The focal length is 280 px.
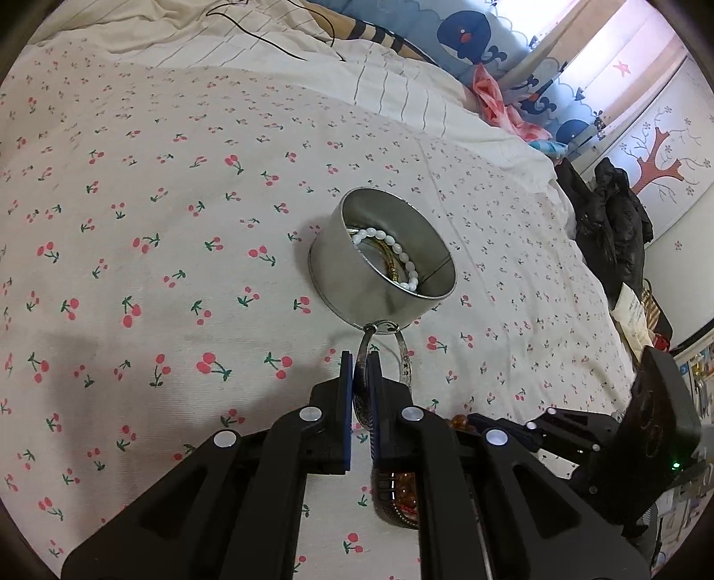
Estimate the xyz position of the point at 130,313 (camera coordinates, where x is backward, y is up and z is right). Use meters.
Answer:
(-0.113, -0.012, -0.122)

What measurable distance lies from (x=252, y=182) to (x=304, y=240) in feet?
0.215

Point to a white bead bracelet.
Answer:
[396,249]

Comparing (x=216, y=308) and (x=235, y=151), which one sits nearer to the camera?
(x=216, y=308)

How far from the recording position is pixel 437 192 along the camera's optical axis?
0.332 meters

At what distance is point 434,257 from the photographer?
0.218 metres

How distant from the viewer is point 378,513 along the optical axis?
0.399 feet

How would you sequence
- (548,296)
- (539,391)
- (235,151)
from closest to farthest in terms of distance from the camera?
(235,151) → (539,391) → (548,296)

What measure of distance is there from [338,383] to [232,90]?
0.356 m

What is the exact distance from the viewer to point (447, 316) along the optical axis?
0.225 metres

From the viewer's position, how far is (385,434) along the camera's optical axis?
73 mm

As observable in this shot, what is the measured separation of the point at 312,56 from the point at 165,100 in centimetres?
35.3

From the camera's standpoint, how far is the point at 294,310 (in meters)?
0.164

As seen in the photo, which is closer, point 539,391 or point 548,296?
point 539,391

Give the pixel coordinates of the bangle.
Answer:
(401, 352)

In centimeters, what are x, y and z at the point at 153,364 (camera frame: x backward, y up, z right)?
(-10.8, -3.7, -10.2)

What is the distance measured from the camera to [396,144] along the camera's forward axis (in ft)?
1.109

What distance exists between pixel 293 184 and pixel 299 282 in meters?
0.096

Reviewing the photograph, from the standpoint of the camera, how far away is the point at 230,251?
0.519 feet
